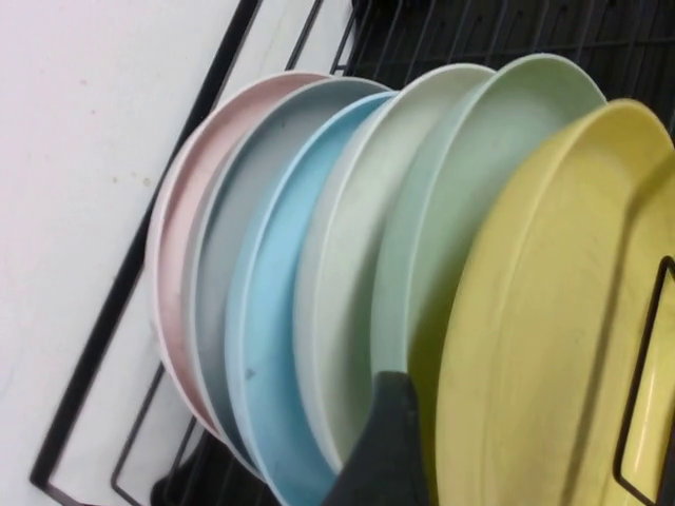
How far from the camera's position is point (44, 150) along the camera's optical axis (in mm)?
316

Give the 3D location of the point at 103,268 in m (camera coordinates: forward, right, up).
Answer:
(0.350, -0.126, -0.004)

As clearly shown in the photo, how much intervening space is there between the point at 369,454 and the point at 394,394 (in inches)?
0.73

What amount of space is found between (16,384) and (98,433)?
0.066 m

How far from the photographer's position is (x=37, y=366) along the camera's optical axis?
12.92 inches

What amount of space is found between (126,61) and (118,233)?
0.093 meters

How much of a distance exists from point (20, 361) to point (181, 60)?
0.613 ft

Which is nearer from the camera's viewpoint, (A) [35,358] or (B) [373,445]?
(B) [373,445]

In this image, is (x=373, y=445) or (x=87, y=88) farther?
(x=87, y=88)

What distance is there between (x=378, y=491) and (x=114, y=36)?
0.323 m

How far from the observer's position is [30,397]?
0.328 meters

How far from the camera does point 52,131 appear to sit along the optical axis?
0.318 m

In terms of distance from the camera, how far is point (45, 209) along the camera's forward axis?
320mm

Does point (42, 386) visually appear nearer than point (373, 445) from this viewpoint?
No

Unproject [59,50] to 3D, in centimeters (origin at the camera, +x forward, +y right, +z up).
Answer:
(31.5, -13.4, 10.4)

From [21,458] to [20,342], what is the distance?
0.204 feet

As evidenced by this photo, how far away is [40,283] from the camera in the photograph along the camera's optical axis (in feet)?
1.061

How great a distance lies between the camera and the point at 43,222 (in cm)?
32.0

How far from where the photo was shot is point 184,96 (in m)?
0.375

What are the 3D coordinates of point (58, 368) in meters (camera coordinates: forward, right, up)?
(0.339, -0.145, -0.057)

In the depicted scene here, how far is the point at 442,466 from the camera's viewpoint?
142 millimetres
